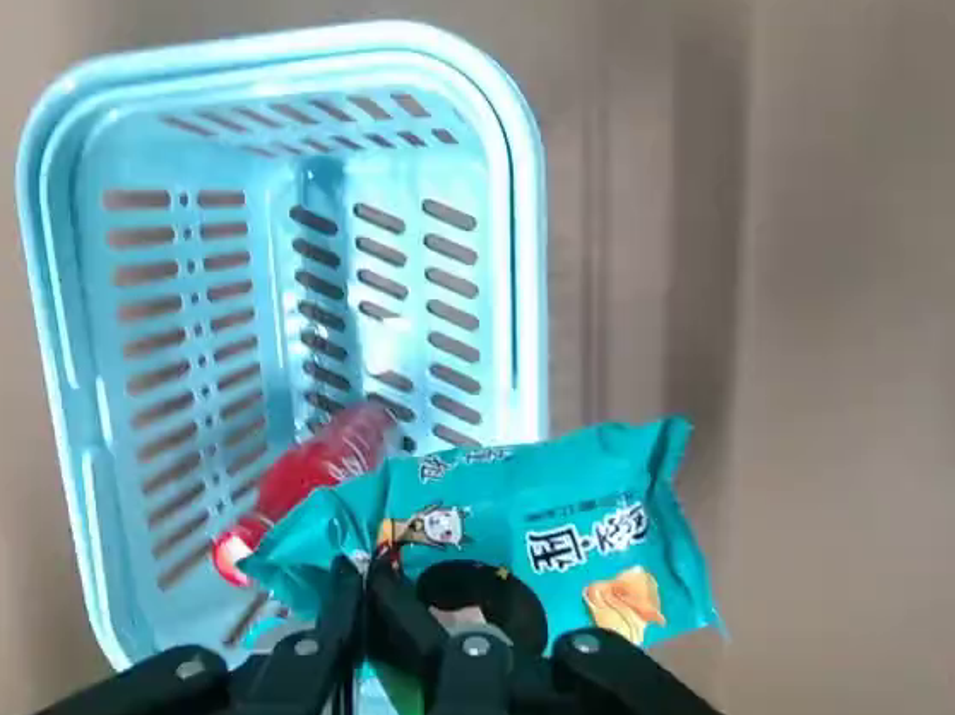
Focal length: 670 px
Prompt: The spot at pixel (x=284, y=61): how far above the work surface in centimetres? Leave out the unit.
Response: 17.8

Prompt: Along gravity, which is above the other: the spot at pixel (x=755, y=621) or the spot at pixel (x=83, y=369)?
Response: spot at pixel (x=83, y=369)

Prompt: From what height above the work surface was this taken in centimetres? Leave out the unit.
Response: 43.3

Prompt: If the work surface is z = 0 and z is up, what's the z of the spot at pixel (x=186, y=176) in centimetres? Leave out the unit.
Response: 9.1

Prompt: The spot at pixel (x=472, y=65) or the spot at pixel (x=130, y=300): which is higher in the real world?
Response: spot at pixel (x=472, y=65)

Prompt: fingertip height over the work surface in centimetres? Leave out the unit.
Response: 30.0

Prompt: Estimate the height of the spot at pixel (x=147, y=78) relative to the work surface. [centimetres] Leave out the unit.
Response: 18.0

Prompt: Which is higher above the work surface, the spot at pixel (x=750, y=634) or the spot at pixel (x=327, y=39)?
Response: spot at pixel (x=327, y=39)

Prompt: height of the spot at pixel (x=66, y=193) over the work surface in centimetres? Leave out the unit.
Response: 17.3

